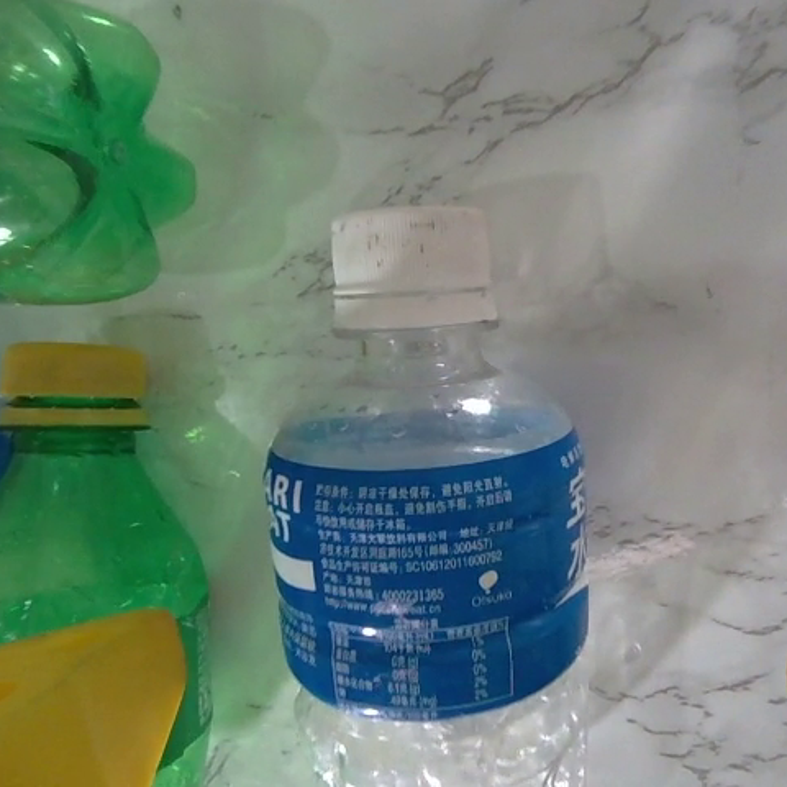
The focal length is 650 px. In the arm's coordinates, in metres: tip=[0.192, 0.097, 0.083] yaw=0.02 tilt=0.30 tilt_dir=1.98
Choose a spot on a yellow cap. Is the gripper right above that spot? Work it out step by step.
Yellow cap: pixel (59, 369)
Spot straight below the gripper: (498, 600)
Error right in the picture ≈ -0.104 m
Error up in the picture ≈ 0.034 m
Picture right, in the arm's axes = (cos(yaw), sin(yaw)) = (cos(0.02), sin(0.02)) = (1.000, 0.020)
Picture up, in the arm's axes = (-sin(yaw), cos(yaw)) = (-0.020, 1.000)
Move = error right × picture right + error up × picture up = -0.104 × (1.000, 0.020) + 0.034 × (-0.020, 1.000) = (-0.105, 0.032) m
New position = tip + move = (0.192, 0.097) + (-0.105, 0.032) = (0.087, 0.129) m
Distance to move = √((-0.105)² + 0.032²) = 0.110 m
Lined up (within 0.02 m)? 0.110 ≥ 0.02, so no
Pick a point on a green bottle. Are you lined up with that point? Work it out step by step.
Green bottle: pixel (66, 181)
Spot straight below the gripper: (498, 600)
Error right in the picture ≈ -0.081 m
Error up in the picture ≈ 0.071 m
Picture right, in the arm's axes = (cos(yaw), sin(yaw)) = (cos(0.02), sin(0.02)) = (1.000, 0.020)
Picture up, in the arm's axes = (-sin(yaw), cos(yaw)) = (-0.020, 1.000)
Move = error right × picture right + error up × picture up = -0.081 × (1.000, 0.020) + 0.071 × (-0.020, 1.000) = (-0.082, 0.069) m
New position = tip + move = (0.192, 0.097) + (-0.082, 0.069) = (0.110, 0.166) m
Distance to move = √((-0.082)² + 0.069²) = 0.107 m
Lined up (within 0.02 m)? 0.107 ≥ 0.02, so no
